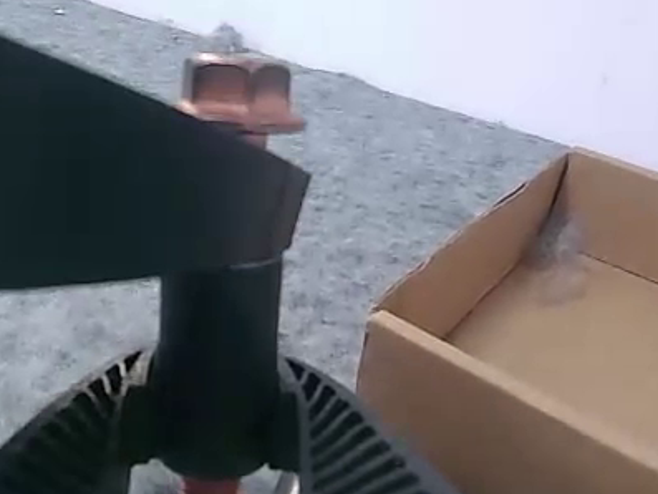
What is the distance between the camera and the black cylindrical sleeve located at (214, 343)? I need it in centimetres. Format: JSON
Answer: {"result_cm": 10.4}
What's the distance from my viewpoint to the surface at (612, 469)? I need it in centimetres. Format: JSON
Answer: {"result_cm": 16.1}
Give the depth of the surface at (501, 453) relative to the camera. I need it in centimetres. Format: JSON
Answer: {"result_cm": 17.8}
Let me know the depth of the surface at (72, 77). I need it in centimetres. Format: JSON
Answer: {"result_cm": 6.0}
